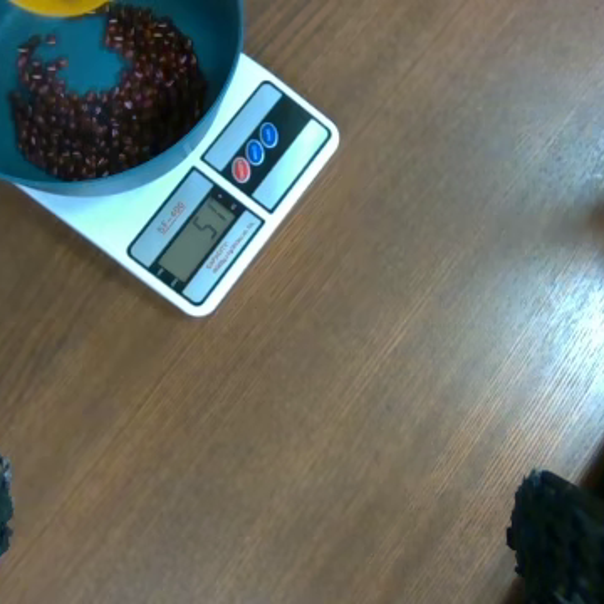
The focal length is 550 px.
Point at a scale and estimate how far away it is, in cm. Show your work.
Position in the image: (187, 227)
Edge pixels: (110, 258), (258, 66)
Apparent size = sqrt((258 - 110)^2 + (258 - 66)^2) = 242 px
True size ≈ 15.2 cm
Distance from the camera = focal length * true size / apparent size = 550 * 15.2 / 242 = 34.5 cm
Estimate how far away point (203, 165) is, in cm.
33.4
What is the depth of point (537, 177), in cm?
36.7
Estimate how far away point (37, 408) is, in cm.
32.8
